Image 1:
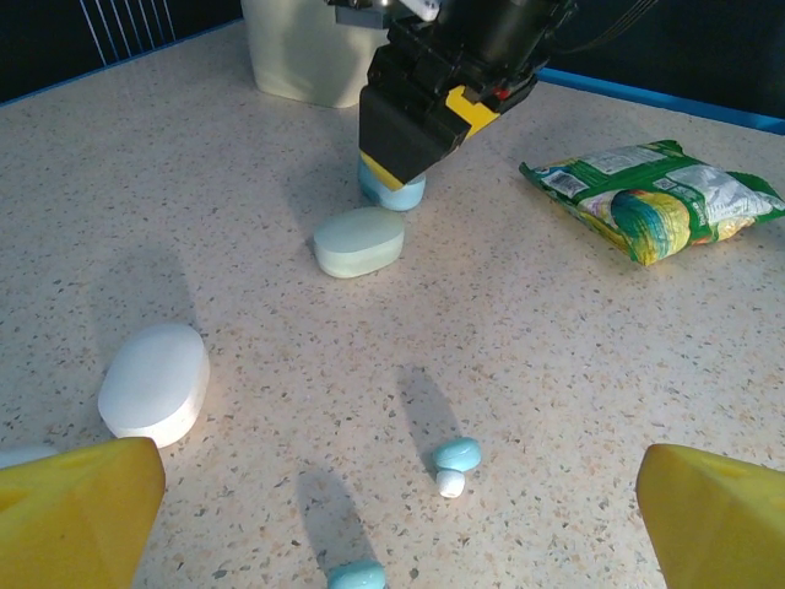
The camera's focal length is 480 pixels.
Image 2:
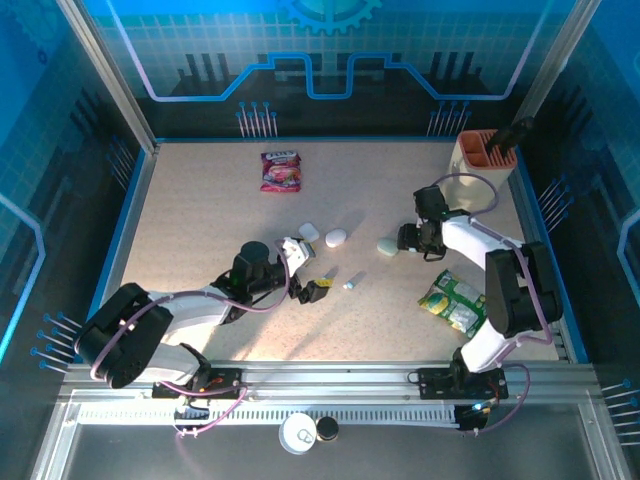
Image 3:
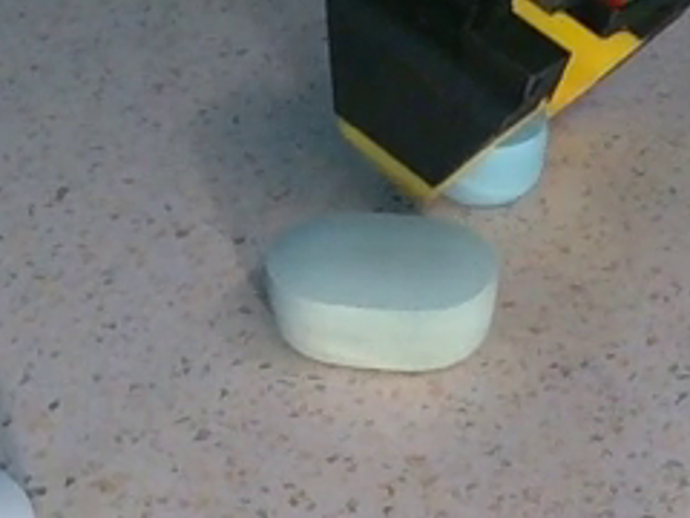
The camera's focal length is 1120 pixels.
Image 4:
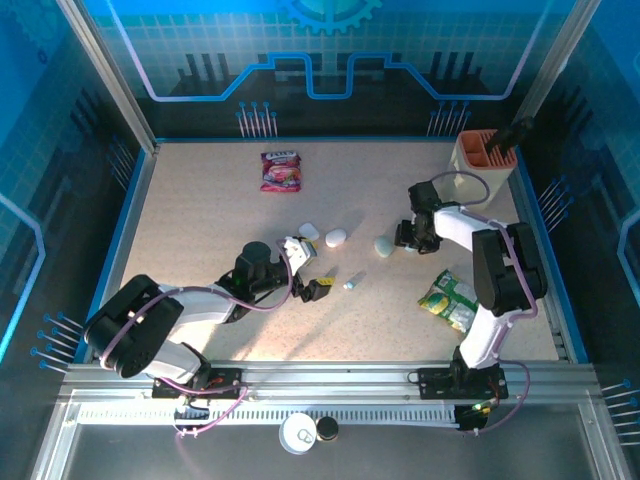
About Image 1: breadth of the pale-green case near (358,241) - 57 millimetres
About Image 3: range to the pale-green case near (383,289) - 277 millimetres
